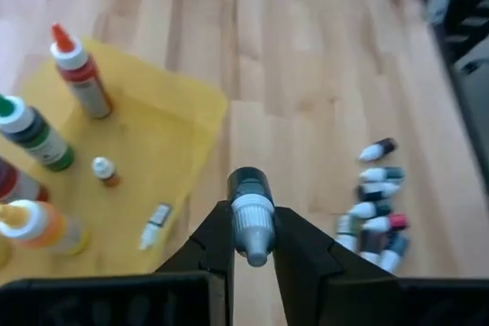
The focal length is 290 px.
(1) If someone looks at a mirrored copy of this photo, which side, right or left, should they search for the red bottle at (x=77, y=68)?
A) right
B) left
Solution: A) right
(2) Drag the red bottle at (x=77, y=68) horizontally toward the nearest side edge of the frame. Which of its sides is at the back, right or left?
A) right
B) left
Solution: A) right
